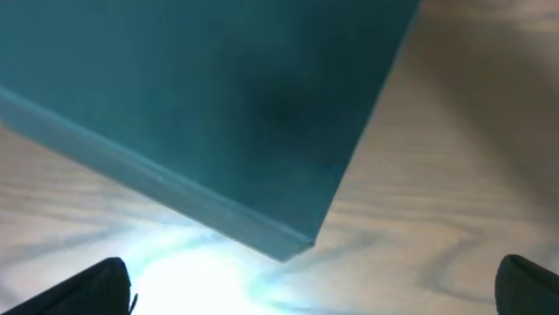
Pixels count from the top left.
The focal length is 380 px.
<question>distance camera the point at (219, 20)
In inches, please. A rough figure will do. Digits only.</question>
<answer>8</answer>
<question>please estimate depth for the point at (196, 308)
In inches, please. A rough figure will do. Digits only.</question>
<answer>11</answer>
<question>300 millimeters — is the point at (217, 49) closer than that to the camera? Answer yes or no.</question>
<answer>yes</answer>
